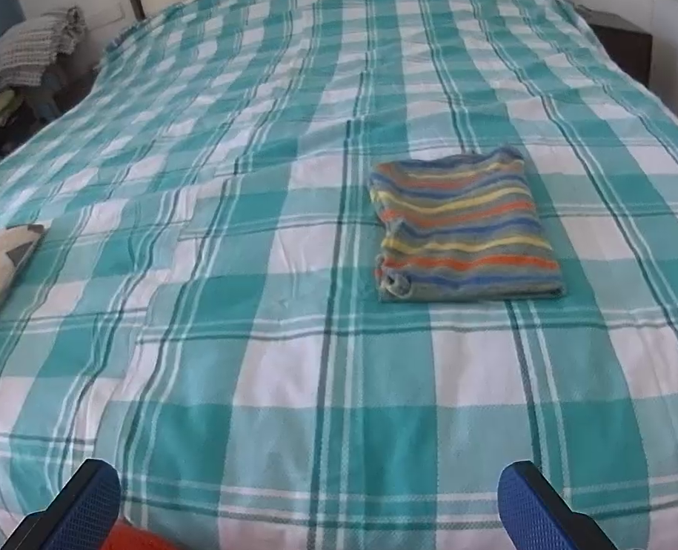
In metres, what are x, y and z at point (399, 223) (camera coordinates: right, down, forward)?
(0.064, -0.054, 0.475)

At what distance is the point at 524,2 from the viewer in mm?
1320

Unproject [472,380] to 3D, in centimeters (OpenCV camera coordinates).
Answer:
(11.0, 8.4, 35.6)

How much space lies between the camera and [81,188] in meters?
0.768

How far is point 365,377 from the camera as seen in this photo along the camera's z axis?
14.76 inches

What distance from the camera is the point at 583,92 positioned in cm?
75.5

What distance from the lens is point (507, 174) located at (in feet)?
1.676

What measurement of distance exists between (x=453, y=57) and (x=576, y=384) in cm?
93.1

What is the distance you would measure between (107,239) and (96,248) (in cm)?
2.1

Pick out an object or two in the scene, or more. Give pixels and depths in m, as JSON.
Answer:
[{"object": "small striped garment", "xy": [465, 226], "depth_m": 0.477}, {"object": "teal checked bed", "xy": [284, 362], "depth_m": 0.402}]

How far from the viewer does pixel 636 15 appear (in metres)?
1.517

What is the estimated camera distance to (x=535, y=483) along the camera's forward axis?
94mm

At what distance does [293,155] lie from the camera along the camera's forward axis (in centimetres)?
68.5

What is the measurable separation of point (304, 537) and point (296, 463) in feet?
0.195

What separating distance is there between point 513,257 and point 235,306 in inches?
11.28

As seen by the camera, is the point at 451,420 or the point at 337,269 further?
the point at 337,269

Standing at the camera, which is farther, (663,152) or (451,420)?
(663,152)
